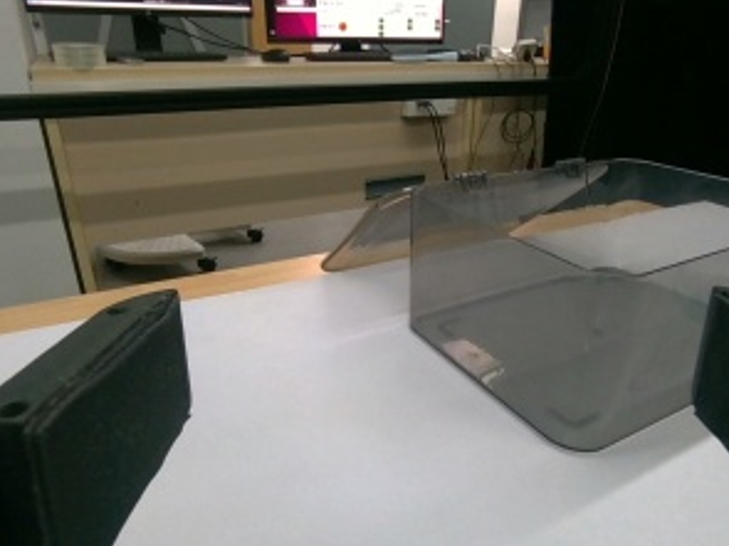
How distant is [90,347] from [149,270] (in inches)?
78.37

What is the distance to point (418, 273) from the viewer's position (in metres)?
0.34

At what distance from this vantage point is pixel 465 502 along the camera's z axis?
23.3 cm

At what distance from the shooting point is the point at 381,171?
159.6 cm

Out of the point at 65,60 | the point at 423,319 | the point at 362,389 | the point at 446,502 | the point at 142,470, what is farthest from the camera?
the point at 65,60

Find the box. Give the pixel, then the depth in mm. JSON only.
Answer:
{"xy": [611, 315], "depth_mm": 225}

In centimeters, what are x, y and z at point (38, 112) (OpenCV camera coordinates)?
(-54.8, -27.0, 90.9)

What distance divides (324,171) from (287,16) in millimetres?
530

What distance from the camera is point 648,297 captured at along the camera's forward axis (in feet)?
0.74

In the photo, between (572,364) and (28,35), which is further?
(28,35)

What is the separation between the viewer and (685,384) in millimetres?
277

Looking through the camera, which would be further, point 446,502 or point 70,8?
point 70,8

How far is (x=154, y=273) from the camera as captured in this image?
1920 mm

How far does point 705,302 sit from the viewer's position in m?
0.26

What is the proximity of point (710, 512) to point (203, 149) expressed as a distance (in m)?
1.33

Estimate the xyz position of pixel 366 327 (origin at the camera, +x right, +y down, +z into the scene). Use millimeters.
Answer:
(2, 38, 377)

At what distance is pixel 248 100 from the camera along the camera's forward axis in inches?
42.01

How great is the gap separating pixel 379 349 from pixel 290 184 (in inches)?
47.34
